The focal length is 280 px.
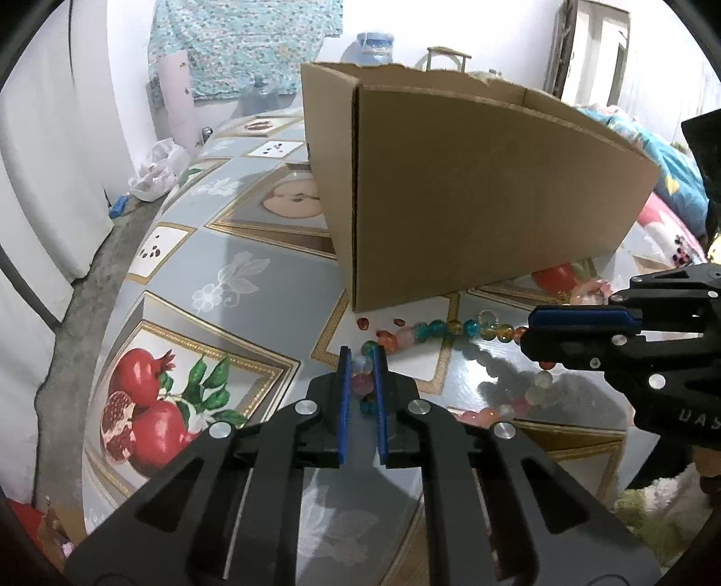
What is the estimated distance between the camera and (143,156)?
1.131 meters

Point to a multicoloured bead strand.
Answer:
(433,331)

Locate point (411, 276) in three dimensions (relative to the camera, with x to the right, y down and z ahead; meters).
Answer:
(0.025, -0.006, 0.140)

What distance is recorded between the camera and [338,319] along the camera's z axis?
15.2 centimetres

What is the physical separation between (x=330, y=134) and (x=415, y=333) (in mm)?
110

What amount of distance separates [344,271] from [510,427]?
0.120 meters

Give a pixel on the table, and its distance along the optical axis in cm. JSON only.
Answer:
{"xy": [253, 280], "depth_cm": 16.9}

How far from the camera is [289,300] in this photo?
0.522ft

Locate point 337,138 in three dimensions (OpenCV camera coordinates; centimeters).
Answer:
(-1.0, -6.2, 10.3)

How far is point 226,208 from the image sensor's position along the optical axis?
0.727 feet

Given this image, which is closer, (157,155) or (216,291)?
(216,291)

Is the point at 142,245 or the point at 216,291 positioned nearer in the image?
the point at 216,291

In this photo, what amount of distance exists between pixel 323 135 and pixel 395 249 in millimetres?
82

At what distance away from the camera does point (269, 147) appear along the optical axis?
318mm

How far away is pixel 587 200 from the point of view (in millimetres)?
132

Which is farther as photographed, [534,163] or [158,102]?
[158,102]

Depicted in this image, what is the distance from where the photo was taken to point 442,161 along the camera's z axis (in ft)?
0.303

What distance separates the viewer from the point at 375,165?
0.288 feet

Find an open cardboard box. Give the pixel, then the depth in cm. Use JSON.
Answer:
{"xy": [473, 189], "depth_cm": 10.6}

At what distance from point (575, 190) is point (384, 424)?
6.45 inches
